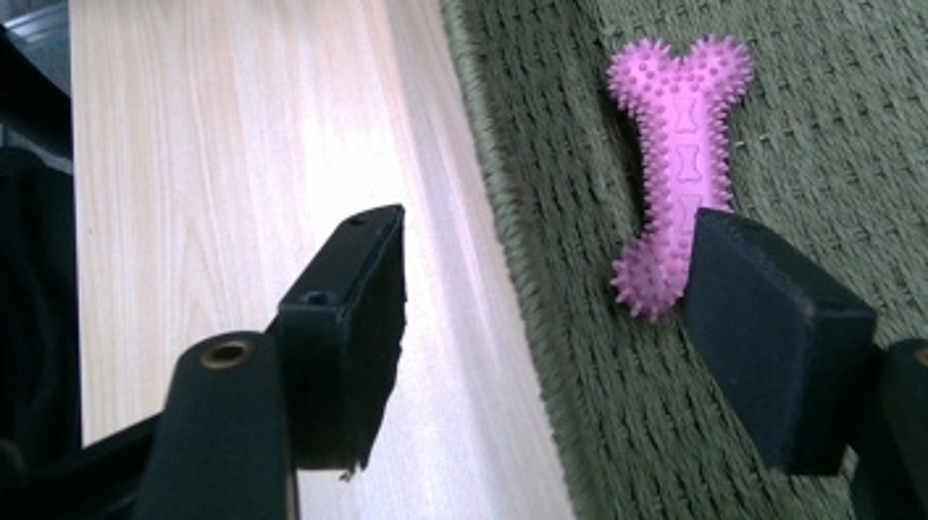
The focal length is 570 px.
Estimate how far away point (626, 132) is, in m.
0.26
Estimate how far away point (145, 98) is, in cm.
33.2
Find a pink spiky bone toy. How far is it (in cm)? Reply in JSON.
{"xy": [679, 172], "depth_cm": 22.2}
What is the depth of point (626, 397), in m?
0.23
